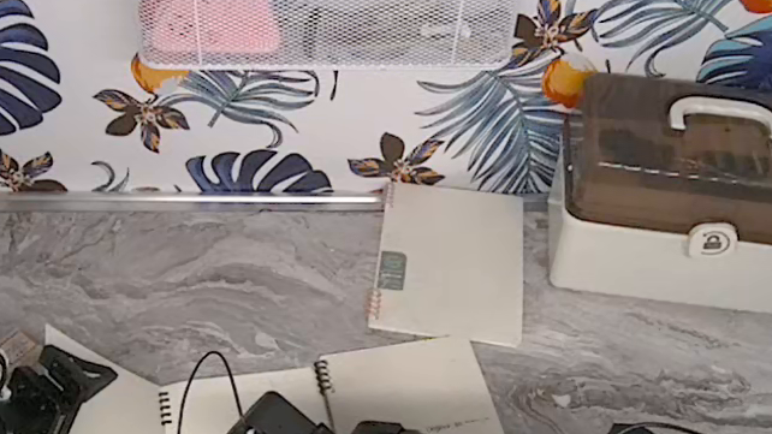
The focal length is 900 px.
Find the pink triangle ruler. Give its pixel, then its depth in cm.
(225, 10), 88.7 cm
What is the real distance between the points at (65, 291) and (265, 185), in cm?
31.8
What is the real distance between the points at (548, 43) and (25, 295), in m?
0.720
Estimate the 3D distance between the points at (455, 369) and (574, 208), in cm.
23.2
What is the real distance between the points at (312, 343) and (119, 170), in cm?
39.0
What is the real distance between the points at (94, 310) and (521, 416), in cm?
53.3
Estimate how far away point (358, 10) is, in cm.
96.6
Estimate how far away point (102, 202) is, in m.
1.292
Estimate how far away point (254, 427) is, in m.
0.748
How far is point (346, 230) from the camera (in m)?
1.208
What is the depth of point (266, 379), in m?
1.049
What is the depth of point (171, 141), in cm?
120.9
